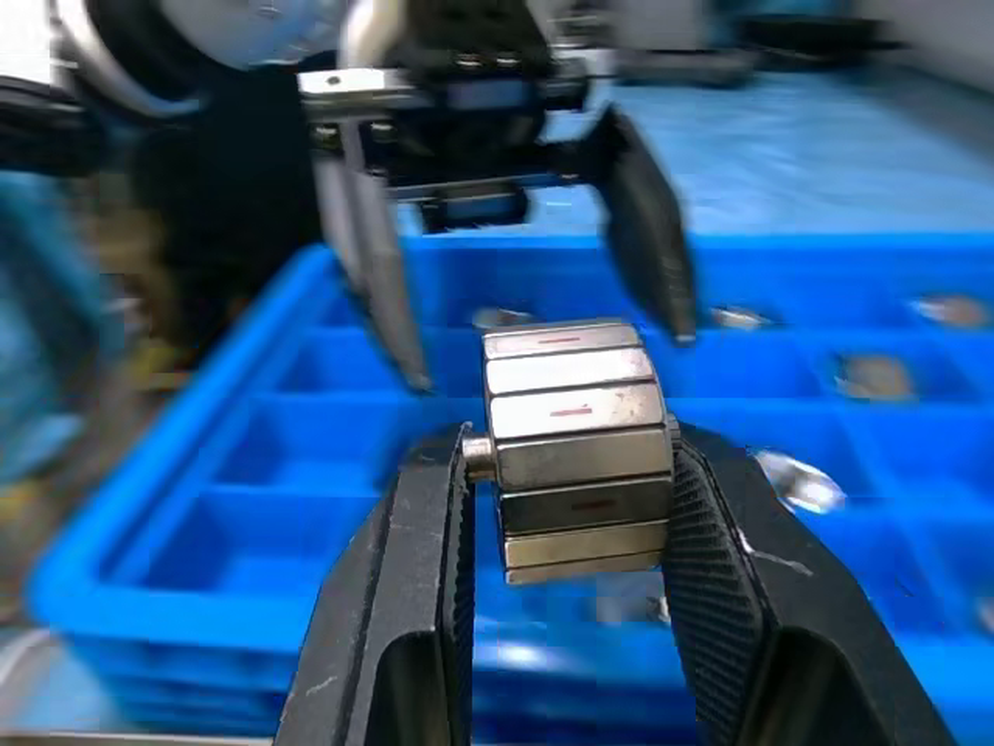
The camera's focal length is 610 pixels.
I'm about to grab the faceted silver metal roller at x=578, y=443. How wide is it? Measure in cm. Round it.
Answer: 3 centimeters
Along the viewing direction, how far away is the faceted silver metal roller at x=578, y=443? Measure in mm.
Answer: 83 millimeters
